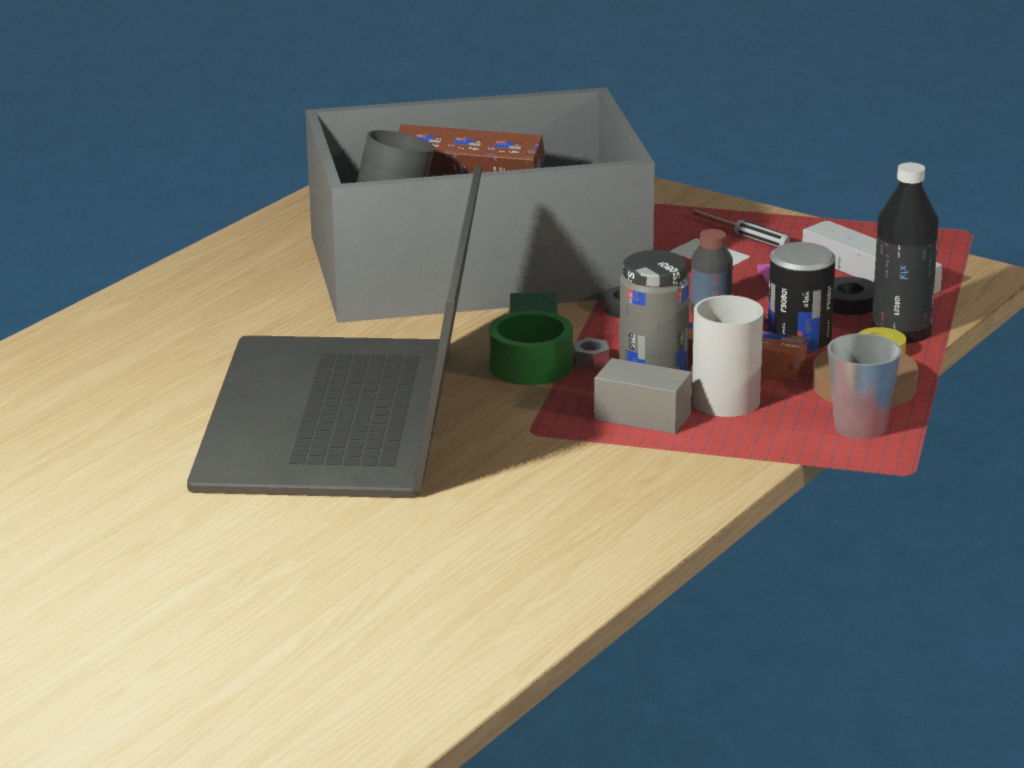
- Quick one: depth of the bottle at (711, 267)?
Options: 3.08 m | 1.89 m
- 3.08 m
- Depth of the box at (642, 395) from the viewer?
Options: 2.85 m | 1.91 m | 1.28 m
- 2.85 m
- What's the z-distance of the laptop at (329, 410) from the camera?
Options: 2.89 m | 9.13 m | 5.13 m
- 2.89 m
- Relative to the camera, is the screwdriver at (750, 230) farther off than the spot at pixel (500, 86)?
Options: No | Yes
- No
- Estimate the camera's range to the spot at pixel (770, 309).
Options: 3.03 m | 0.61 m | 1.78 m | 1.04 m
- 3.03 m
- what depth is the spot at pixel (457, 91) at
Options: 12.23 m | 24.20 m | 6.18 m | 47.88 m
- 6.18 m
- Estimate depth: the spot at pixel (274, 478).
Options: 1.31 m | 2.75 m
- 2.75 m
- Please tell me the depth of the spot at pixel (926, 374) as seen from the camera.
Options: 2.98 m | 0.78 m | 5.81 m | 1.53 m
- 2.98 m
